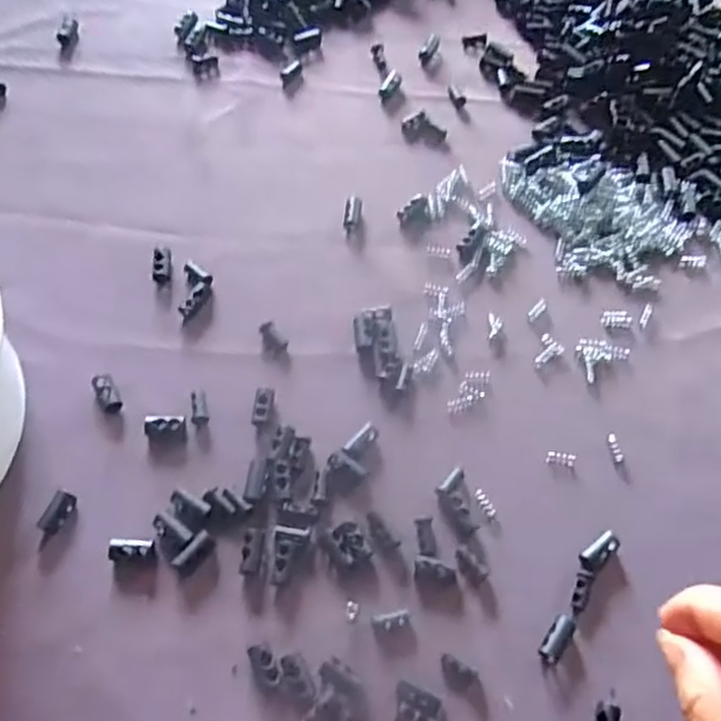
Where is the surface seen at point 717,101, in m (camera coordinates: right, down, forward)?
(0.222, -0.161, 0.438)

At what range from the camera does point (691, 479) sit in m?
0.336

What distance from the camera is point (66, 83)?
42.8cm

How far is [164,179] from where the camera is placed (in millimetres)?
400

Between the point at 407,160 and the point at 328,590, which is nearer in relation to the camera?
the point at 328,590

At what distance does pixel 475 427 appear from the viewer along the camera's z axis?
34.3 cm

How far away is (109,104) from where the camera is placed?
16.67 inches

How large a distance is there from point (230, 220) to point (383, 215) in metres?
0.085

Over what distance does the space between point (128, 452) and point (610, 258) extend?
272 mm

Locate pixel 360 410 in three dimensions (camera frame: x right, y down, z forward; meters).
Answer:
(0.000, 0.024, 0.343)

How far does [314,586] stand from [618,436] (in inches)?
6.37

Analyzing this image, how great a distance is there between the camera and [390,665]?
0.948 ft

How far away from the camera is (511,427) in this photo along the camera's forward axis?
1.125 ft

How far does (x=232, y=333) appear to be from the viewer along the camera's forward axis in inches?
14.16

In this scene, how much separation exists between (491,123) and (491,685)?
0.316 metres

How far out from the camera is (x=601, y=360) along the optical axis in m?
0.361

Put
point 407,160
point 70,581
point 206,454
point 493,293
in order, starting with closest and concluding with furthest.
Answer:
point 70,581
point 206,454
point 493,293
point 407,160

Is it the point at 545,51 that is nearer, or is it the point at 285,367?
the point at 285,367

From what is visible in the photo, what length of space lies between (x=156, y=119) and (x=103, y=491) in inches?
8.92

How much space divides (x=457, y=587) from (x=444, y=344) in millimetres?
120

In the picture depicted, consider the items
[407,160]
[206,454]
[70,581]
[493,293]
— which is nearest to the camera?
[70,581]

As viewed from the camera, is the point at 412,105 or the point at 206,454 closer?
the point at 206,454

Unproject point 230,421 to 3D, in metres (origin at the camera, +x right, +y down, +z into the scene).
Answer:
(-0.061, 0.029, 0.334)
